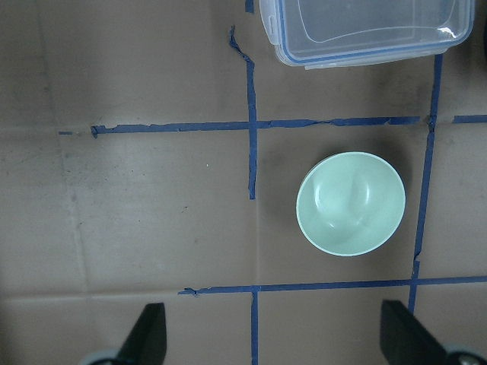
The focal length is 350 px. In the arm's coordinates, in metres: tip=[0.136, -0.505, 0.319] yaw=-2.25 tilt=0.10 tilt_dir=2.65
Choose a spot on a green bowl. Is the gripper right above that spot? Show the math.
Green bowl: at (351, 203)
Where the gripper would land: (249, 179)
Gap right in the picture ~ 0.139 m
Gap up in the picture ~ -0.037 m
Picture right, in the arm's axes = (cos(yaw), sin(yaw)) = (cos(-2.25), sin(-2.25)) = (-0.628, -0.778)
Picture up, in the arm's axes = (-sin(yaw), cos(yaw)) = (0.778, -0.628)
Move = gap right * picture right + gap up * picture up = 0.139 * (-0.628, -0.778) + (-0.037) * (0.778, -0.628) = (-0.116, -0.085) m
Target = tip + move = (0.136, -0.505) + (-0.116, -0.085) = (0.020, -0.590) m
Distance to move = sqrt((-0.116)**2 + (-0.085)**2) = 0.144 m
Lined up (within 0.02 m)? 0.144 >= 0.02, so no
